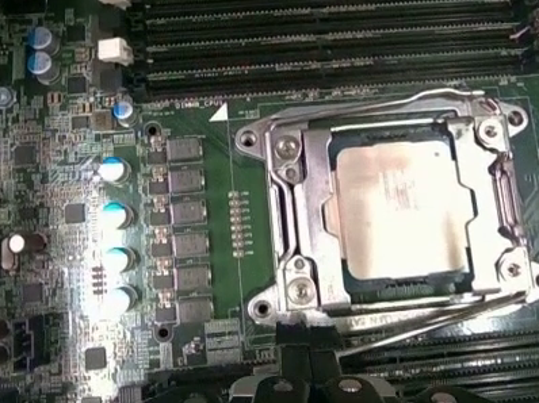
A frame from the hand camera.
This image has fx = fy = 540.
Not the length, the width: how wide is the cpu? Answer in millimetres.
46
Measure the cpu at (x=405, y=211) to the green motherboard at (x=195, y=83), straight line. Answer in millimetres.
83
